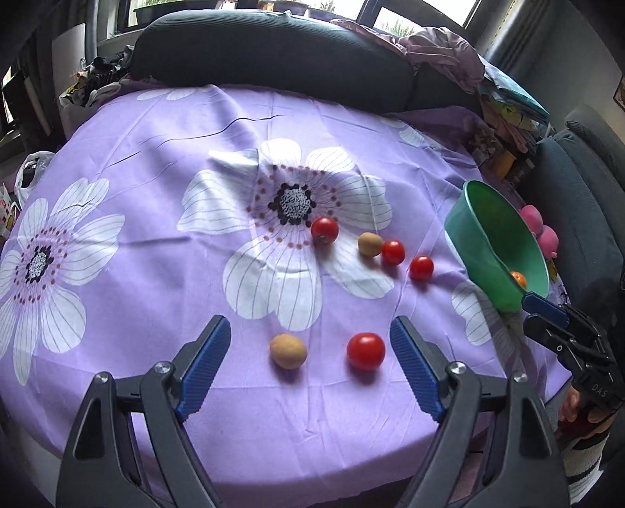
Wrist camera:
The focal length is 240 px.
Should a rope on the purple flowered cloth at (156, 156) be pulled leftwards to centre it in the frame?
=> No
To remove the part of the purple flowered cloth at (156, 156) from the shot by discarding one half, left or right, which half goes?
=> Left
